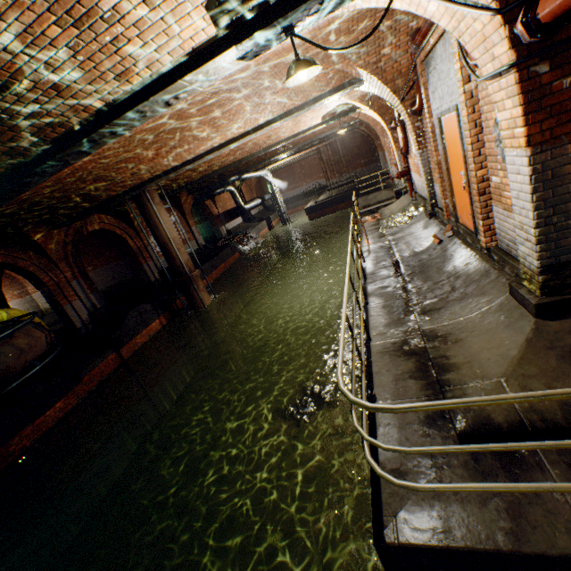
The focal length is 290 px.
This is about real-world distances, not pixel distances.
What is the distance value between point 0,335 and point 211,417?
8.13m

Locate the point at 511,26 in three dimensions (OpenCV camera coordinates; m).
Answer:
(1.82, -2.09, 2.30)

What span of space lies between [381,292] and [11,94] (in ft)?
20.3

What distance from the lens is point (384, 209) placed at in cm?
1275

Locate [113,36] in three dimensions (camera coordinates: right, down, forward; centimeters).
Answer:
(-164, -238, 273)

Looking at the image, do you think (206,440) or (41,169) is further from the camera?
(206,440)

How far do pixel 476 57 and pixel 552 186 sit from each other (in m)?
1.50

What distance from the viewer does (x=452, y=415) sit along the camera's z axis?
290 centimetres

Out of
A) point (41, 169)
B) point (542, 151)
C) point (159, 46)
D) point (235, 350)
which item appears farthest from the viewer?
point (235, 350)

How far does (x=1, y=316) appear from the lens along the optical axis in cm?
867

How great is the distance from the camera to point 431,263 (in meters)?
6.03

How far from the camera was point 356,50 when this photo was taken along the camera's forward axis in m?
5.77

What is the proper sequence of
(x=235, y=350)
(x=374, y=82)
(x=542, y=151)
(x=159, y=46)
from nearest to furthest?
(x=542, y=151) < (x=159, y=46) < (x=374, y=82) < (x=235, y=350)

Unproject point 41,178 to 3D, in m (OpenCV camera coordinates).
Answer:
(-4.13, -1.80, 4.83)

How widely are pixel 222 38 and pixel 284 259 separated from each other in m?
27.7

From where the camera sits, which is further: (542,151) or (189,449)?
(189,449)

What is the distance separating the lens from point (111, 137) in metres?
4.29

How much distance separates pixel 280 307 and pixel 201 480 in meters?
12.5

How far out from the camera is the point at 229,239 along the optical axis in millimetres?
25359

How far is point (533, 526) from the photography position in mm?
2039

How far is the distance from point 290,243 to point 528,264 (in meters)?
27.1

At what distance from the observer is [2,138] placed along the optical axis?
12.0ft

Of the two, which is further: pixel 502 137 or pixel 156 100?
pixel 156 100
